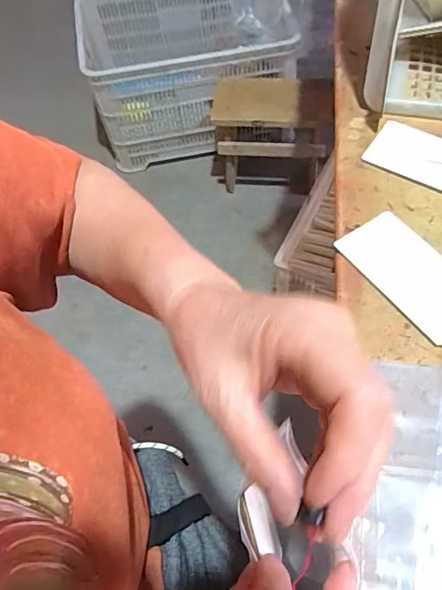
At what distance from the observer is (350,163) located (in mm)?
452

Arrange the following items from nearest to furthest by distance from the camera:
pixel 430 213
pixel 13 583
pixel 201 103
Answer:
pixel 13 583
pixel 430 213
pixel 201 103

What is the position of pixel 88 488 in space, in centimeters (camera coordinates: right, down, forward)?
(-7.7, 11.4, 25.2)

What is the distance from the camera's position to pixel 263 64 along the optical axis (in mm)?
1386

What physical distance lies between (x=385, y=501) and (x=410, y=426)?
58 mm

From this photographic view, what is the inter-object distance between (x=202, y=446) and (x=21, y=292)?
30.24 inches

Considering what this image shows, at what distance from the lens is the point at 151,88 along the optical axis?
1.447 metres

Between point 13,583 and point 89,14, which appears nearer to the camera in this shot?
point 13,583

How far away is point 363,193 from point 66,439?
0.328 metres

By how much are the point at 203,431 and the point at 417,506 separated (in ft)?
2.682

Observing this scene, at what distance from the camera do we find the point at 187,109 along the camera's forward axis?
1.475 m

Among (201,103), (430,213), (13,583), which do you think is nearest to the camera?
(13,583)

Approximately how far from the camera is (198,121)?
1.498 metres

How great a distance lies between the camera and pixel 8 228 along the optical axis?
0.961 feet

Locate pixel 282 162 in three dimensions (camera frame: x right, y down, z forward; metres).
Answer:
(0.191, -0.377, 1.427)

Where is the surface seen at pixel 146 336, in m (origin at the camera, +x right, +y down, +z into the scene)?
(-0.197, 0.123, 1.231)

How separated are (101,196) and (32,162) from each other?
0.049 m

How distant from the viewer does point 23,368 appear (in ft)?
0.824

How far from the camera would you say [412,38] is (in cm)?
51.4

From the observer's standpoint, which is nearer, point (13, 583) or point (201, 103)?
point (13, 583)

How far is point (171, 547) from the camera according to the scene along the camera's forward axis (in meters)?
0.352

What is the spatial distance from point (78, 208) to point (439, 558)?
339mm
